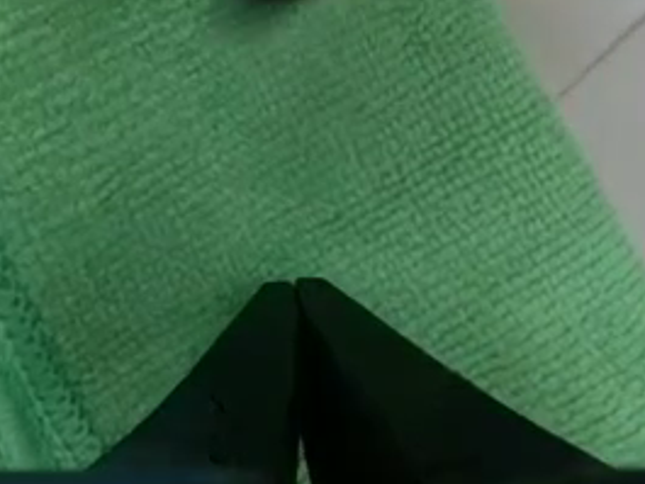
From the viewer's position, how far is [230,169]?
0.123m

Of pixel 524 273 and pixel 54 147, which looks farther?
pixel 524 273

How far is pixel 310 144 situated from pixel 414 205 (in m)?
0.020

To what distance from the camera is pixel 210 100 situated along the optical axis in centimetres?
12.3

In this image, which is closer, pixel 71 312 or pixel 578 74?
pixel 71 312

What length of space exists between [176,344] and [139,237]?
1.7 centimetres

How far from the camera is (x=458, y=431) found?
6.7 cm

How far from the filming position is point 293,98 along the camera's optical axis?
0.419ft

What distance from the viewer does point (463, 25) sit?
0.453 ft

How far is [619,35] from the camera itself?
15.4cm

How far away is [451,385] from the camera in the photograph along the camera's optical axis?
7.6 centimetres

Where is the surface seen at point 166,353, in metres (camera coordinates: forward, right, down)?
(0.117, -0.024, 0.017)

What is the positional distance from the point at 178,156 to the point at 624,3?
3.65 inches

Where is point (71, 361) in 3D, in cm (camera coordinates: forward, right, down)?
(11.2, -3.7, 1.7)

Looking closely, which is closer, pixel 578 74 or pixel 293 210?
pixel 293 210

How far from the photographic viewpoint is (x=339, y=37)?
131mm

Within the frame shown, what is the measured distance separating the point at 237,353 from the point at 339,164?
0.055 m

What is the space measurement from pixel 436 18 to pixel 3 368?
0.090m

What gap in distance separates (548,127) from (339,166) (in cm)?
4.0

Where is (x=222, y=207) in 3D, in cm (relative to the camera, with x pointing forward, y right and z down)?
(12.2, -1.6, -0.5)

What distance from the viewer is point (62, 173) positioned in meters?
0.113
